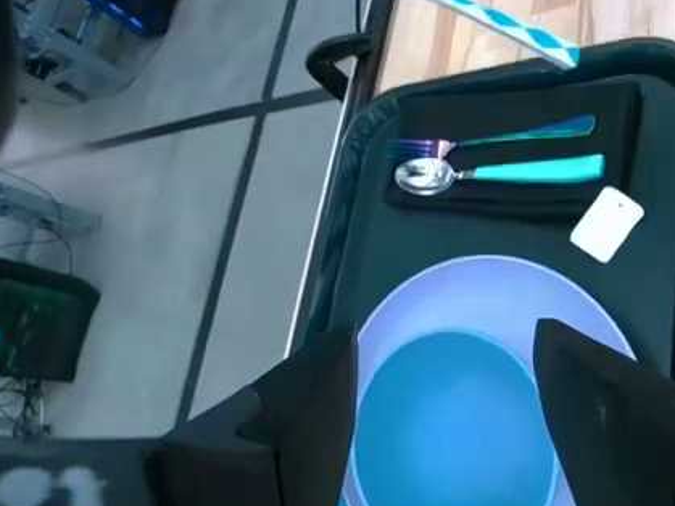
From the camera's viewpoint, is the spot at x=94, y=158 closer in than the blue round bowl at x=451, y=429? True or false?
False.

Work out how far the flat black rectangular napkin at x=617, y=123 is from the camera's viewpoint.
~386 mm.

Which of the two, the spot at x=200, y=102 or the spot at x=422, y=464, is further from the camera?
The spot at x=200, y=102.

